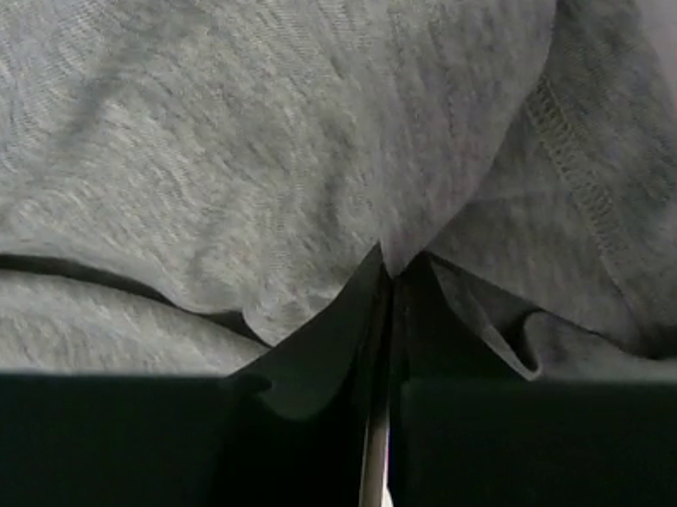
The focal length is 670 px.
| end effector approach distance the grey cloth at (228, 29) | 1.3 centimetres |
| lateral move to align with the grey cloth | Left 2.9 centimetres |
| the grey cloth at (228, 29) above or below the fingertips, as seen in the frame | Above |
